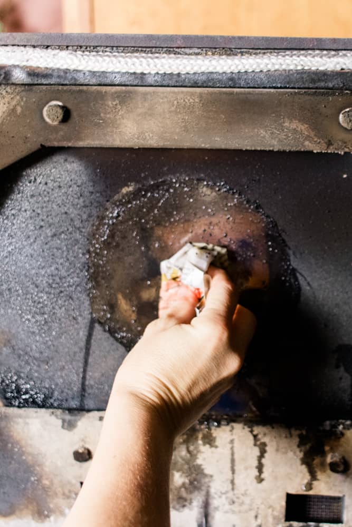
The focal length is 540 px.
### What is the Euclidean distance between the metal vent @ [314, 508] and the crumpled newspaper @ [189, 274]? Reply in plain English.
Straight line: 22.7 cm.

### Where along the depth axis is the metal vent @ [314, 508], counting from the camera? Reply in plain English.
45.0 cm from the camera.

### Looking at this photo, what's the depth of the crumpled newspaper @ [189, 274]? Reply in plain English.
About 40.5 cm from the camera.

